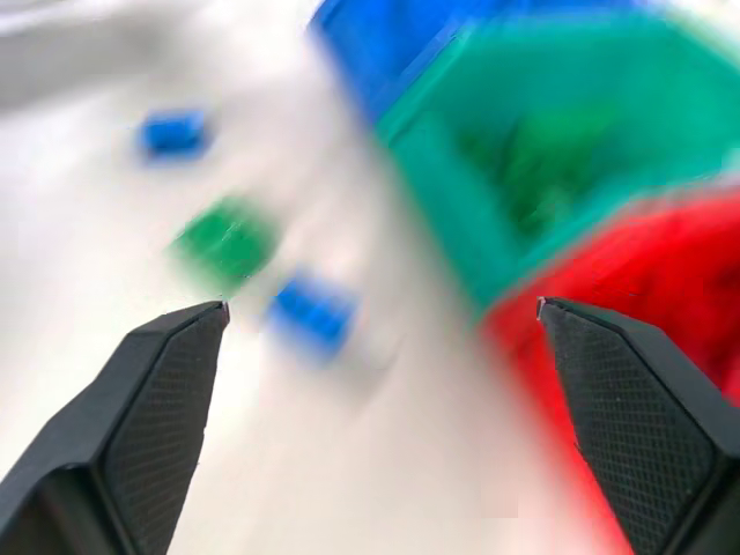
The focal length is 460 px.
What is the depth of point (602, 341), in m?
0.080
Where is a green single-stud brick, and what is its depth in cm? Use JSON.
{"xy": [229, 242], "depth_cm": 20.4}
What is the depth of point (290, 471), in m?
0.177
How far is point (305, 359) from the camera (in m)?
0.205
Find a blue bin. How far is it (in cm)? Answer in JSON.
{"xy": [359, 41], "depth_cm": 27.1}
